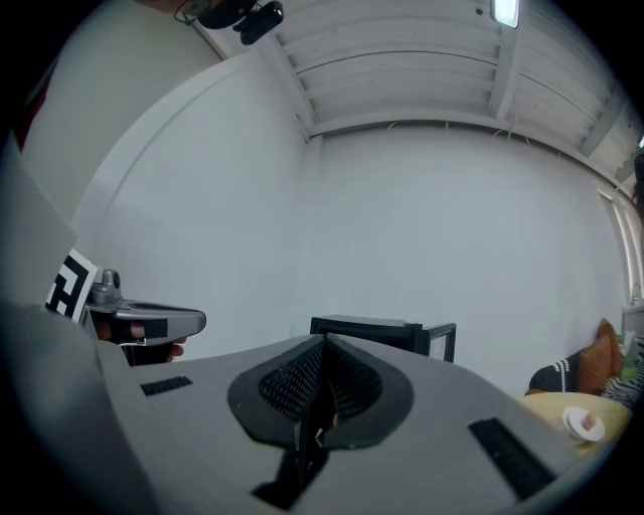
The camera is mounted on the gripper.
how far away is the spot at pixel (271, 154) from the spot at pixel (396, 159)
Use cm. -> Roughly 99.6 centimetres.
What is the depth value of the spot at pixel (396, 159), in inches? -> Roughly 41.9 inches.
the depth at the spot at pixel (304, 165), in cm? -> Roughly 131.0 centimetres.
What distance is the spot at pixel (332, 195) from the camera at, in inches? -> Roughly 46.4 inches.
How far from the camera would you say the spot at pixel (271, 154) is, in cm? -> Roughly 90.5 centimetres.
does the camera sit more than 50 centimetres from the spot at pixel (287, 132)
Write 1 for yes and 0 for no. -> 1
